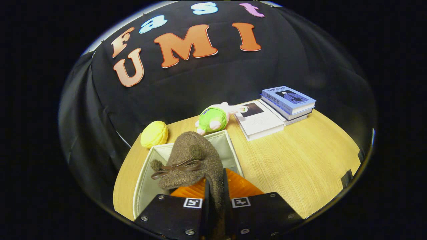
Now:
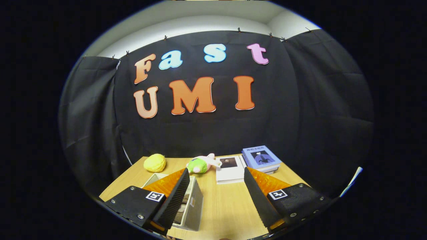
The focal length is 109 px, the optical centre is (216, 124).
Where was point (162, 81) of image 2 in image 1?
[145, 41]
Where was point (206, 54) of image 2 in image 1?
[194, 10]
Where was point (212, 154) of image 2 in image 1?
[225, 103]
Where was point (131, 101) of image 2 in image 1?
[112, 76]
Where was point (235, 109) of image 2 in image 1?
[240, 50]
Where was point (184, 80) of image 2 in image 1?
[172, 32]
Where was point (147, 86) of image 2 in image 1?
[127, 53]
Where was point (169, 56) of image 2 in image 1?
[150, 21]
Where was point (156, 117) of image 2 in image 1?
[144, 78]
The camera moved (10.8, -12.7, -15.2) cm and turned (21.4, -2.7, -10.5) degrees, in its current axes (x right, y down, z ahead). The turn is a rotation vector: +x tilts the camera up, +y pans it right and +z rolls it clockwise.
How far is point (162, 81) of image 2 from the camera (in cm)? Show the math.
Match in image 1: (145, 41)
Lens distortion: too large to triangulate
Depth: about 77.5 cm
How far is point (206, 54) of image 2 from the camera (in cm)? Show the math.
Match in image 1: (194, 10)
Lens distortion: too large to triangulate
Depth: about 73.9 cm
